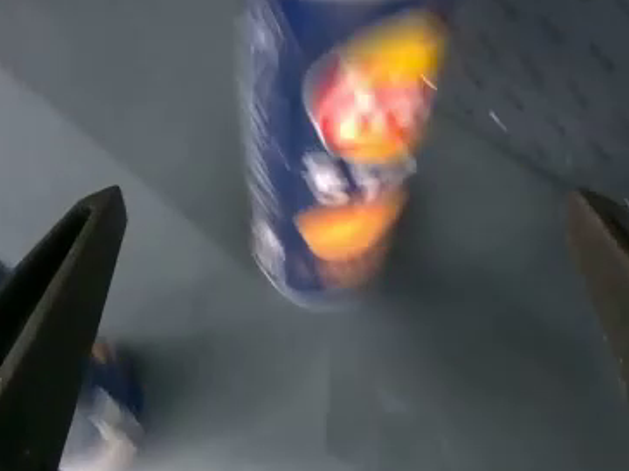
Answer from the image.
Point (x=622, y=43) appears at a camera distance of 9.4 in.
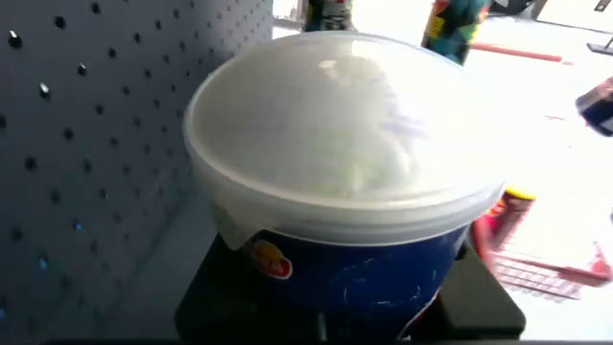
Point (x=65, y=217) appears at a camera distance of 7.2 in.
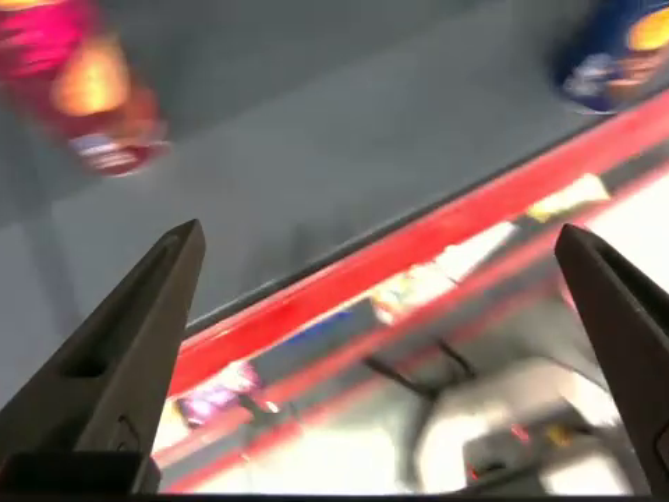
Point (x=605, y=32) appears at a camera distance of 10.7 in.
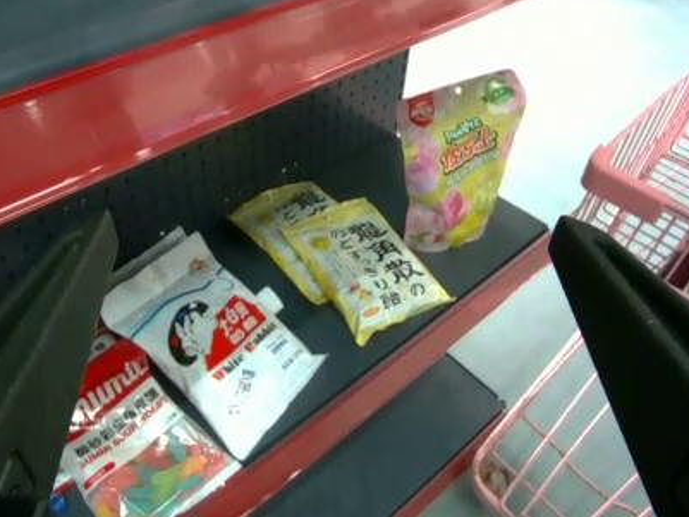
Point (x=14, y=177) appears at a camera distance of 7.7 in.
